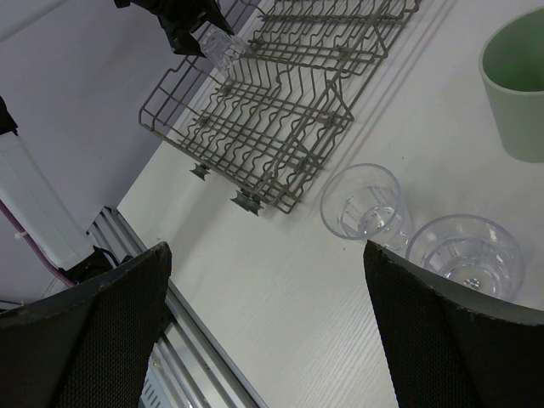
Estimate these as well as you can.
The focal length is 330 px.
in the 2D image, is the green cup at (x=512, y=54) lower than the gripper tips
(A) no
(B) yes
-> (A)
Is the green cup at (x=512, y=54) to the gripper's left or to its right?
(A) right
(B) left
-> (A)
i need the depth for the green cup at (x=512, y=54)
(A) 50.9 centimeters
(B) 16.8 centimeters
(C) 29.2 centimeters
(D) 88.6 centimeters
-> (C)
